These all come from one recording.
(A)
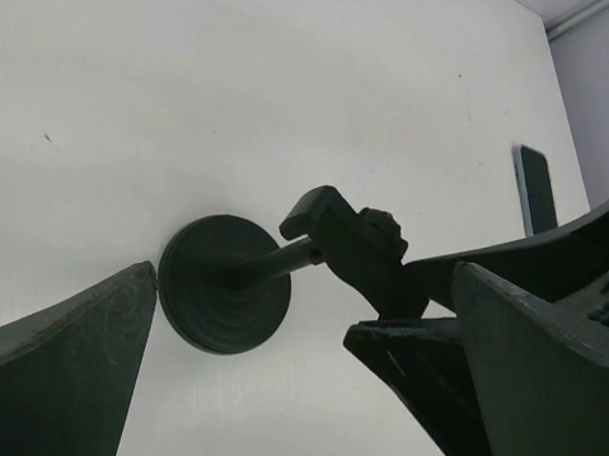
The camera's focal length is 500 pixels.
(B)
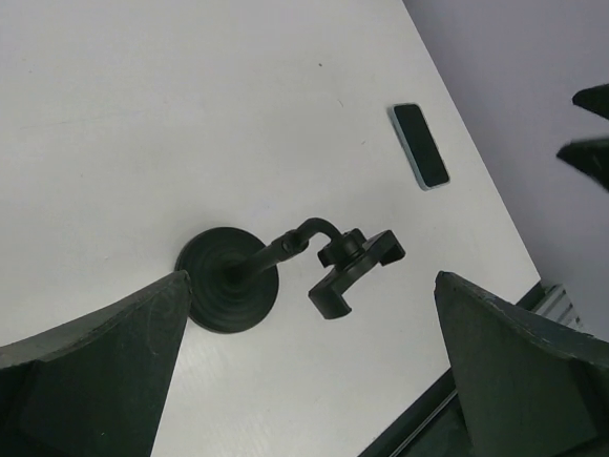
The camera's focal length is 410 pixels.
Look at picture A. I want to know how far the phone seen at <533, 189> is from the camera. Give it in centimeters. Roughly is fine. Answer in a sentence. From the lens, the phone seen at <533, 189> is about 71 cm away.
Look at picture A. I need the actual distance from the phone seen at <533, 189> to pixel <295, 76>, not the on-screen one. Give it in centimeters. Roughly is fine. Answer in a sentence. Pixel <295, 76> lies at a distance from the phone seen at <533, 189> of about 41 cm.
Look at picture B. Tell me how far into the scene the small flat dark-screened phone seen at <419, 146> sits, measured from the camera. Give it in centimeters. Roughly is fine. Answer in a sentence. The small flat dark-screened phone seen at <419, 146> has a depth from the camera of 68 cm.
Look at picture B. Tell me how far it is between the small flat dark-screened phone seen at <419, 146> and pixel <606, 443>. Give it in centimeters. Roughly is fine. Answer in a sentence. The small flat dark-screened phone seen at <419, 146> and pixel <606, 443> are 66 cm apart.
